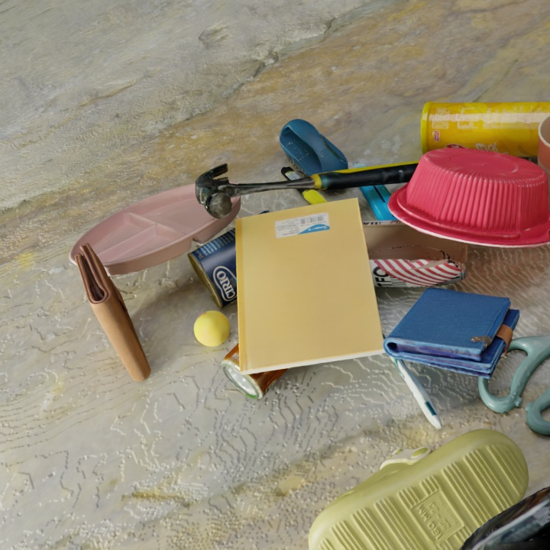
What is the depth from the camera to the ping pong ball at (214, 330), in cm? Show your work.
Opposite edges: (193, 328), (230, 328)
Actual span across the view: about 4.2 cm
Span in the image = 230 - 193 = 37 px
Focal length: about 700 px
Distance from the camera = focal length * actual span / span in the image = 700 * 4.2 / 37 = 79.5 cm
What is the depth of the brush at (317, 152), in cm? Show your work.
Opposite edges: (290, 120), (344, 169)
Actual span across the view: about 9.8 cm
Span in the image = sqrt((344 - 290)^2 + (169 - 120)^2) = 73 px
Distance from the camera = focal length * actual span / span in the image = 700 * 9.8 / 73 = 94.0 cm
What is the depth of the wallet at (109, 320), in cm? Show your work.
Opposite edges: (79, 246), (145, 379)
Actual span across the view: about 16.4 cm
Span in the image = sqrt((145 - 79)^2 + (379 - 246)^2) = 148 px
Distance from the camera = focal length * actual span / span in the image = 700 * 16.4 / 148 = 77.6 cm
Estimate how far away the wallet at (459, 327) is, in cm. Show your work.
Opposite edges: (397, 324), (508, 346)
Actual span across the view: about 11.2 cm
Span in the image = sqrt((508 - 397)^2 + (346 - 324)^2) = 113 px
Distance from the camera = focal length * actual span / span in the image = 700 * 11.2 / 113 = 69.4 cm
